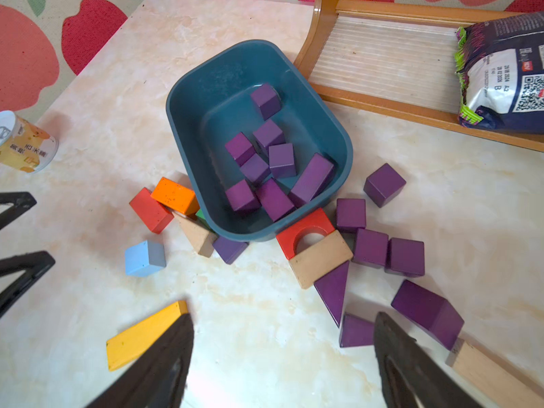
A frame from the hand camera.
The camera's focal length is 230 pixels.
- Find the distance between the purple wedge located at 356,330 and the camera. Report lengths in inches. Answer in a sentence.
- The picture puts the purple wedge located at 356,330 at a depth of 7.9 in.
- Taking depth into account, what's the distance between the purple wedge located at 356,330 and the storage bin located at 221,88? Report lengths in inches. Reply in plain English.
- Straight-line distance, the purple wedge located at 356,330 to the storage bin located at 221,88: 13.3 in.
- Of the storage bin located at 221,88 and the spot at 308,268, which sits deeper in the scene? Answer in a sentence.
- Looking at the storage bin located at 221,88 and the spot at 308,268, the one further back is the storage bin located at 221,88.
